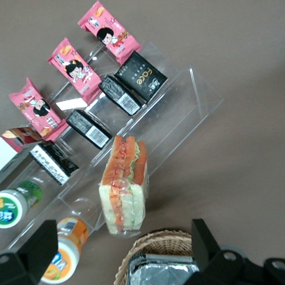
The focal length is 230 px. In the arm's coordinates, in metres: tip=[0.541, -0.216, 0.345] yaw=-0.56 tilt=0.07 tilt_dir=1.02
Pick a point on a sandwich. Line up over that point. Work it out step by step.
Sandwich: pixel (123, 187)
Spot straight below the gripper: (132, 186)
Offset right in the image ~ -0.010 m
Offset up in the image ~ -0.001 m
Image right, in the arm's axes = (cos(yaw), sin(yaw)) = (cos(-0.56), sin(-0.56)) = (0.847, -0.531)
Image up, in the arm's axes = (-sin(yaw), cos(yaw)) = (0.531, 0.847)
Move = offset right * image right + offset up * image up = -0.010 * (0.847, -0.531) + (-0.001) * (0.531, 0.847) = (-0.009, 0.004) m
New position = tip + move = (0.541, -0.216) + (-0.009, 0.004) = (0.532, -0.212) m
Length of the move = sqrt((-0.009)**2 + 0.004**2) = 0.010 m
Already lined up (within 0.02 m)? 0.010 < 0.02, so yes
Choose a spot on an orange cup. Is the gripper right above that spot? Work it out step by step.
Orange cup: pixel (64, 252)
Spot straight below the gripper: (132, 186)
Offset right in the image ~ -0.087 m
Offset up in the image ~ -0.085 m
Image right, in the arm's axes = (cos(yaw), sin(yaw)) = (cos(-0.56), sin(-0.56)) = (0.847, -0.531)
Image up, in the arm's axes = (-sin(yaw), cos(yaw)) = (0.531, 0.847)
Move = offset right * image right + offset up * image up = -0.087 * (0.847, -0.531) + (-0.085) * (0.531, 0.847) = (-0.119, -0.026) m
New position = tip + move = (0.541, -0.216) + (-0.119, -0.026) = (0.422, -0.242) m
Length of the move = sqrt((-0.119)**2 + (-0.026)**2) = 0.122 m
Lined up (within 0.02 m)? 0.122 >= 0.02, so no
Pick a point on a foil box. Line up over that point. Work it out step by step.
Foil box: pixel (156, 274)
Spot straight below the gripper: (132, 186)
Offset right in the image ~ 0.031 m
Offset up in the image ~ -0.212 m
Image right, in the arm's axes = (cos(yaw), sin(yaw)) = (cos(-0.56), sin(-0.56)) = (0.847, -0.531)
Image up, in the arm's axes = (-sin(yaw), cos(yaw)) = (0.531, 0.847)
Move = offset right * image right + offset up * image up = 0.031 * (0.847, -0.531) + (-0.212) * (0.531, 0.847) = (-0.086, -0.196) m
New position = tip + move = (0.541, -0.216) + (-0.086, -0.196) = (0.455, -0.412) m
Length of the move = sqrt((-0.086)**2 + (-0.196)**2) = 0.214 m
Already lined up (within 0.02 m)? 0.214 >= 0.02, so no
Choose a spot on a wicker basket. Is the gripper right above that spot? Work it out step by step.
Wicker basket: pixel (156, 243)
Spot straight below the gripper: (132, 186)
Offset right in the image ~ 0.035 m
Offset up in the image ~ -0.172 m
Image right, in the arm's axes = (cos(yaw), sin(yaw)) = (cos(-0.56), sin(-0.56)) = (0.847, -0.531)
Image up, in the arm's axes = (-sin(yaw), cos(yaw)) = (0.531, 0.847)
Move = offset right * image right + offset up * image up = 0.035 * (0.847, -0.531) + (-0.172) * (0.531, 0.847) = (-0.062, -0.164) m
New position = tip + move = (0.541, -0.216) + (-0.062, -0.164) = (0.479, -0.380) m
Length of the move = sqrt((-0.062)**2 + (-0.164)**2) = 0.175 m
Lined up (within 0.02 m)? 0.175 >= 0.02, so no
